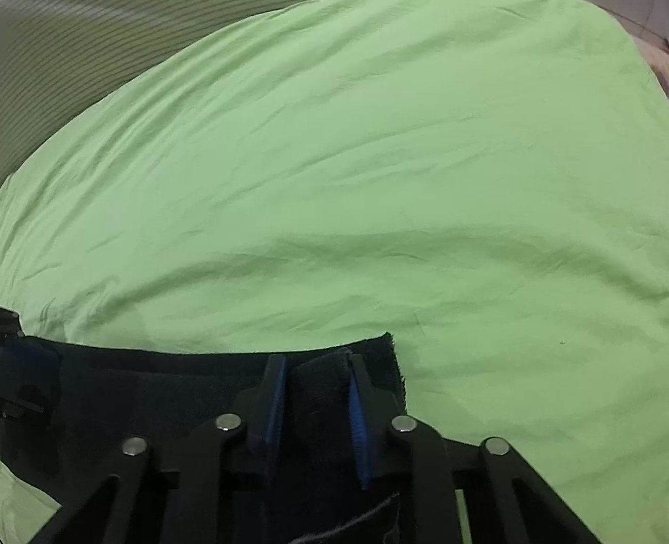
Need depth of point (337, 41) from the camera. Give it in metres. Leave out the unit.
0.238

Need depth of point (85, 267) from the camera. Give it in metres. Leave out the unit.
0.213

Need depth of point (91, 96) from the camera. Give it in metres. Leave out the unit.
0.288

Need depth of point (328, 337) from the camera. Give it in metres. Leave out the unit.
0.155

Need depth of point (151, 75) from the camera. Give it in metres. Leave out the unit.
0.280

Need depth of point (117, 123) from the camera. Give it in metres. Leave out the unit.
0.267

